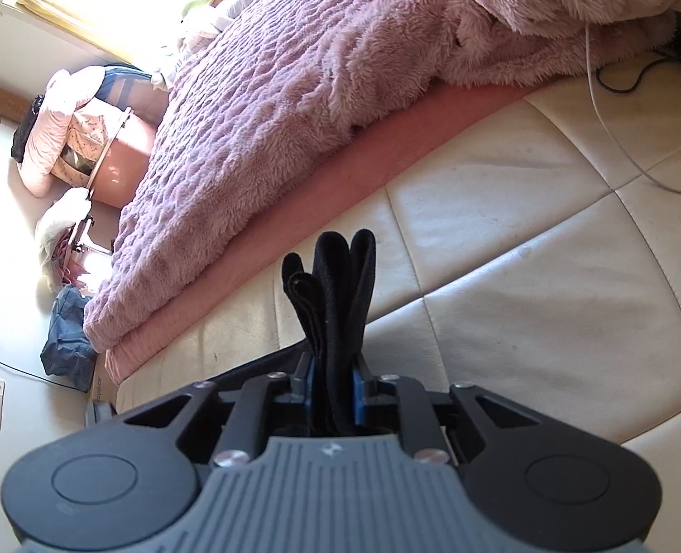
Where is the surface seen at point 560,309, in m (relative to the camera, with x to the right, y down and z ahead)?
(0.165, 0.024, 0.214)

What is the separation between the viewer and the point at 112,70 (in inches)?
57.65

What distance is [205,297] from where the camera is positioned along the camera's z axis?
569mm

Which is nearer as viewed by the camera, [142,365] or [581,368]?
[581,368]

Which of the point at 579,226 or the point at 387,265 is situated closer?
the point at 579,226

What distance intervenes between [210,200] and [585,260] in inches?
19.27

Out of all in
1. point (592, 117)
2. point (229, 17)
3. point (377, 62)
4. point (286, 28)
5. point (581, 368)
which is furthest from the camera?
point (229, 17)

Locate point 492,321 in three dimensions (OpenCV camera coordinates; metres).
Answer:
(0.121, 0.035, 0.248)

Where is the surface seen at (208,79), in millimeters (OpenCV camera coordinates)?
(-508, -773, 1089)

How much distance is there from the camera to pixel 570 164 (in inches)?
9.31

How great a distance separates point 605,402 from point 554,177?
188mm

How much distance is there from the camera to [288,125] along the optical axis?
1.348 ft

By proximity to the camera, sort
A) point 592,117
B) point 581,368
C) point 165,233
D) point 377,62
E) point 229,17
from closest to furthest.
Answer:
point 581,368
point 592,117
point 377,62
point 165,233
point 229,17

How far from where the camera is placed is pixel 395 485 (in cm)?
4.8

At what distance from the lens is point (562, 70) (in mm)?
244

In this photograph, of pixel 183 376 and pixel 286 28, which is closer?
pixel 183 376

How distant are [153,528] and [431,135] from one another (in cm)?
40.5

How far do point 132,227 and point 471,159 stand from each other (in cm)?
101.6

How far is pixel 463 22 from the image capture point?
0.27m

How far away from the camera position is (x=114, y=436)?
0.05 m

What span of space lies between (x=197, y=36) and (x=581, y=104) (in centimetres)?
209.1

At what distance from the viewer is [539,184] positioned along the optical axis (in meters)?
0.25

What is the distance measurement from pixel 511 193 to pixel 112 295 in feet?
2.66
